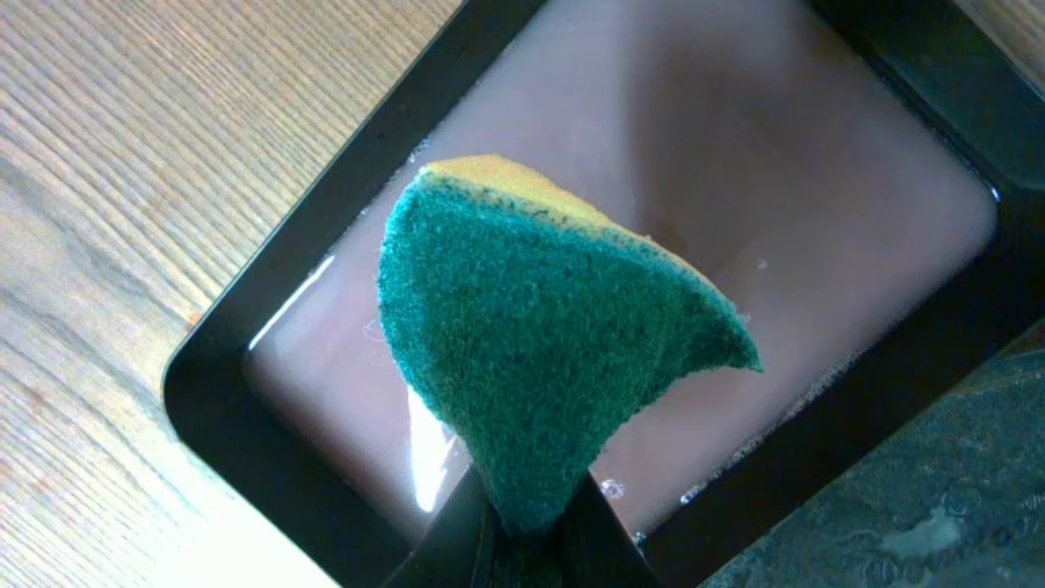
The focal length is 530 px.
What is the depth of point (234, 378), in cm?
22.0
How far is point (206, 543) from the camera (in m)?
0.250
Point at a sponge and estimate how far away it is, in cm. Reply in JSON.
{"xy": [549, 319], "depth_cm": 6.6}
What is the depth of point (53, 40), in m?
0.216
